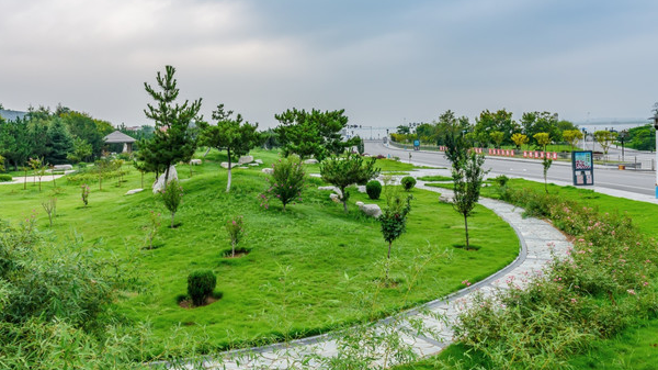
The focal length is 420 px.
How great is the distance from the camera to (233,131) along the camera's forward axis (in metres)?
19.7

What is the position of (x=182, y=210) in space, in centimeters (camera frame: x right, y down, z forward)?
(-609, 105, 1754)

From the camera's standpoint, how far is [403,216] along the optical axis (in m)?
11.3

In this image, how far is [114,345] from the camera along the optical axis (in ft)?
11.5

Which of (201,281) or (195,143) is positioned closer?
(201,281)

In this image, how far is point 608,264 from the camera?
29.1 ft

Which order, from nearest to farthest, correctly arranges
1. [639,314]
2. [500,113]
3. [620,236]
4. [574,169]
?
[639,314], [620,236], [574,169], [500,113]

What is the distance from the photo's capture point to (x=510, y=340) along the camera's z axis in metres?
4.56

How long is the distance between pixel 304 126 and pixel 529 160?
3521cm

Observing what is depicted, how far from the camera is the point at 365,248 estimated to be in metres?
12.9

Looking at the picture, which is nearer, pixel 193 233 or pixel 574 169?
pixel 193 233

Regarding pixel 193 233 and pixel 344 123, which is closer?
pixel 193 233

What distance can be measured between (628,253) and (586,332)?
512 centimetres

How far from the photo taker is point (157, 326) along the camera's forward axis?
7929 millimetres

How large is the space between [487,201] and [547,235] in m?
8.26

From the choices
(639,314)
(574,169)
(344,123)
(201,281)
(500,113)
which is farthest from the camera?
(500,113)

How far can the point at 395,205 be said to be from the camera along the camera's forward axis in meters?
11.4

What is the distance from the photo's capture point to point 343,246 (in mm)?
13187

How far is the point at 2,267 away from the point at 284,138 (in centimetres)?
2723

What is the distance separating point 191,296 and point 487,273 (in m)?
7.16

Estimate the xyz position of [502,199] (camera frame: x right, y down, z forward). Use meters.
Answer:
(9.63, 0.79, 23.37)

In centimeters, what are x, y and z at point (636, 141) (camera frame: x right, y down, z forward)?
(5324, -760, 7291)

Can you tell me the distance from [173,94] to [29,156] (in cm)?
3042
